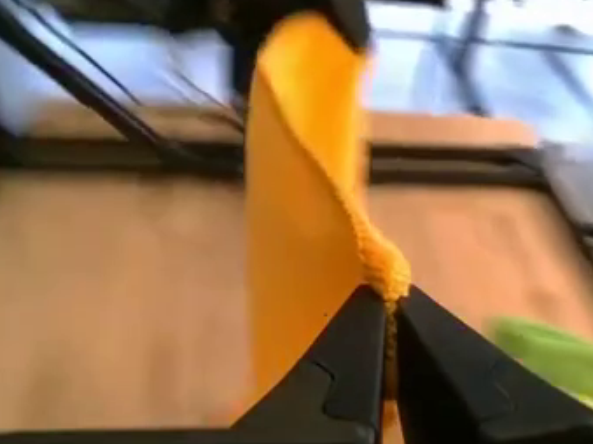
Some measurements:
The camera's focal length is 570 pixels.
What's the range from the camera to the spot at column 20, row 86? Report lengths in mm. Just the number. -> 726
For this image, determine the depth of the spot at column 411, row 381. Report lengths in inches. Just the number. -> 3.3
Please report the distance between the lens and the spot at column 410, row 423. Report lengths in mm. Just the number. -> 86
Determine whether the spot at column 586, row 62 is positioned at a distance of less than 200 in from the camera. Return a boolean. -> true
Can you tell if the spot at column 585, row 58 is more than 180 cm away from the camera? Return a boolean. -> true
